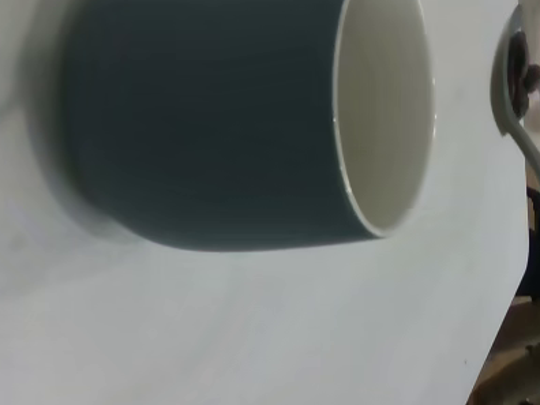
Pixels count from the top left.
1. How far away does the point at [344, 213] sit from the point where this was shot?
20.4 cm.
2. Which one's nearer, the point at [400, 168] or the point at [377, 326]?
The point at [400, 168].
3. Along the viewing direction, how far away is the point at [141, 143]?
22.0 cm.
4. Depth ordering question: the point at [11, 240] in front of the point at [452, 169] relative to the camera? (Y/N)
Y.
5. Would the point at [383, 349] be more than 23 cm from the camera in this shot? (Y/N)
Y.
